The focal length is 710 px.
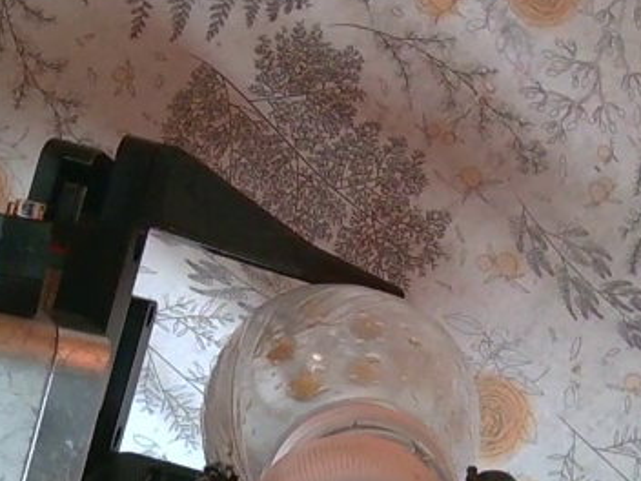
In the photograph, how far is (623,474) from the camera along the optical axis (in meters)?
0.350

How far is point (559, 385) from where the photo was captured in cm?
35.2

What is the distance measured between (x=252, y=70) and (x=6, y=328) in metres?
0.265

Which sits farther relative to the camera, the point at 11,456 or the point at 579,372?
the point at 579,372

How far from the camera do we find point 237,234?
18.7cm

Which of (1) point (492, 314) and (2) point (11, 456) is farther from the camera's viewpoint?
(1) point (492, 314)

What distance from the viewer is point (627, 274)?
0.356 metres

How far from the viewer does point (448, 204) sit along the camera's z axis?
0.357 metres

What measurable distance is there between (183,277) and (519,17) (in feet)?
0.706

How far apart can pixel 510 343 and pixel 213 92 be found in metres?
0.194

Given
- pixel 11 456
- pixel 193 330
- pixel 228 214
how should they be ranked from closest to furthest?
pixel 11 456 → pixel 228 214 → pixel 193 330

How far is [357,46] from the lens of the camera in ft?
1.183

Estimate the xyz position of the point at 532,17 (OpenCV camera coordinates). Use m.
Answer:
(0.108, -0.114, 0.363)

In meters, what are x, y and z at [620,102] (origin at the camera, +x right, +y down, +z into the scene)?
(0.154, -0.070, 0.362)

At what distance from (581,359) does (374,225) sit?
0.411 feet

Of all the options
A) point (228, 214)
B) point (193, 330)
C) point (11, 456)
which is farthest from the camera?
point (193, 330)

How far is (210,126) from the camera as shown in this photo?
357 millimetres

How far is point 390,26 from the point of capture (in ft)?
1.186

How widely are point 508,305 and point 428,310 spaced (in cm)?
4.1

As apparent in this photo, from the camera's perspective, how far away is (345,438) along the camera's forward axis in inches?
3.76

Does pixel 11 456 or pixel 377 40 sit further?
pixel 377 40

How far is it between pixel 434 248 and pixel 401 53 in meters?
0.100

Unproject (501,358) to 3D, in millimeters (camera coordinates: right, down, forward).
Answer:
(91, 59, 352)
